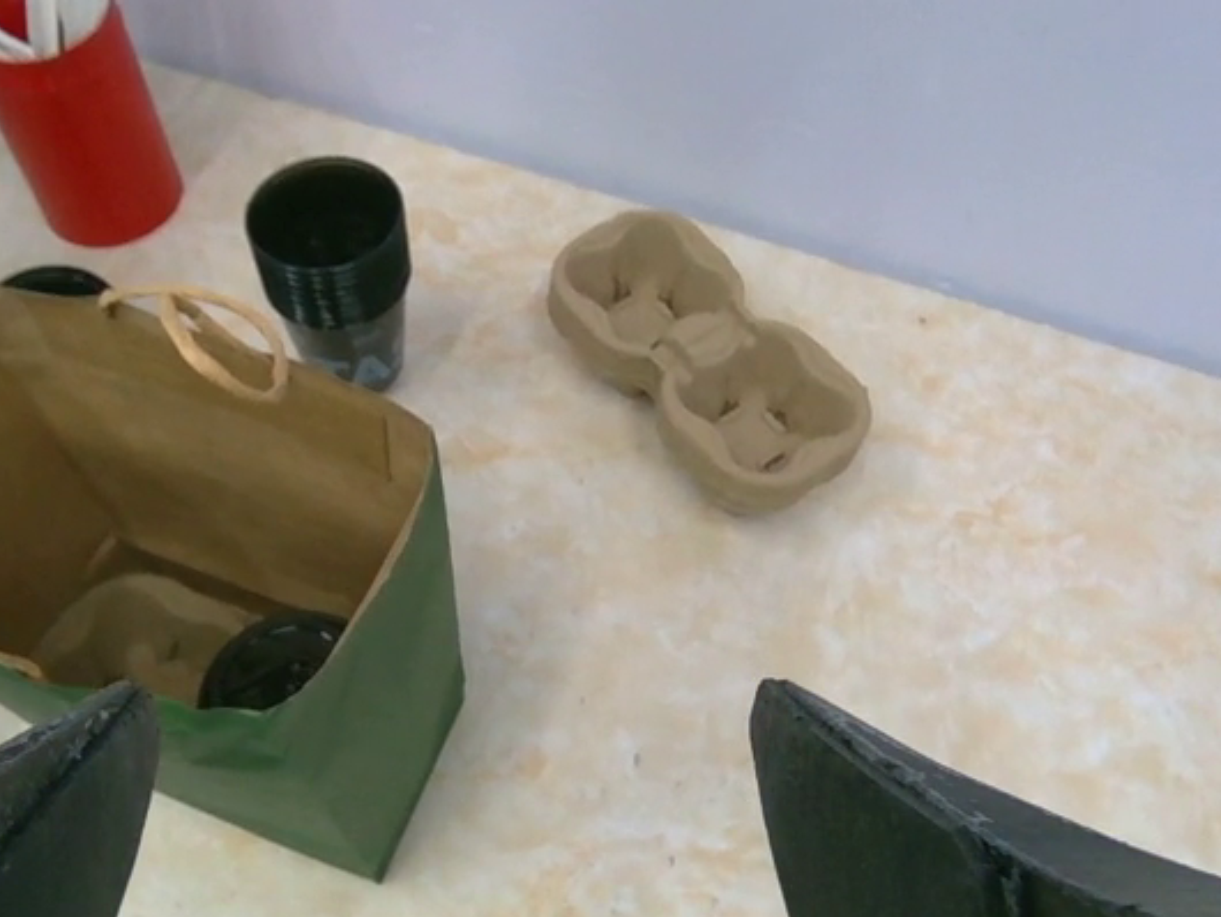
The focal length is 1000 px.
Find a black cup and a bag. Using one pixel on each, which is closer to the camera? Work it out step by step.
Black cup: pixel (325, 208), depth ≈ 59.1 cm
Bag: pixel (42, 473), depth ≈ 46.3 cm
Depths: 46.3 < 59.1
Closer: bag
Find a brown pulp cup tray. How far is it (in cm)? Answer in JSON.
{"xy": [761, 402], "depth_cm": 61.2}
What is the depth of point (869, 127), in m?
0.628
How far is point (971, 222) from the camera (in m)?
0.652
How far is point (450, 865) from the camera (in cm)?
52.5
